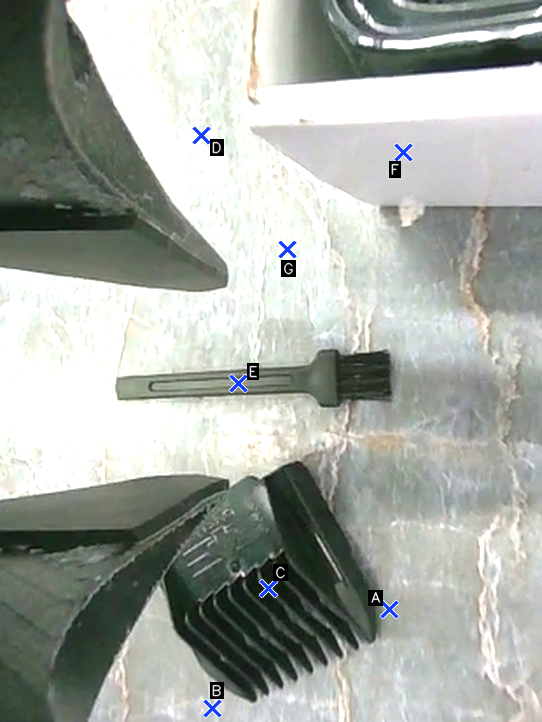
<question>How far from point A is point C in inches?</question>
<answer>I get 1.1 inches.</answer>
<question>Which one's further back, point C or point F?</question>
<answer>Point C is further.</answer>
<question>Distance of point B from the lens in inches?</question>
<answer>Roughly 7.0 inches from the viewpoint.</answer>
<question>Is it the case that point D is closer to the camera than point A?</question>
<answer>no</answer>
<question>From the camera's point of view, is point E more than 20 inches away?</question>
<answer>no</answer>
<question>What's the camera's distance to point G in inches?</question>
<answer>I'd estimate 6.8 inches.</answer>
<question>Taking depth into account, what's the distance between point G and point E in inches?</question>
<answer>Best guess: 1.4 inches.</answer>
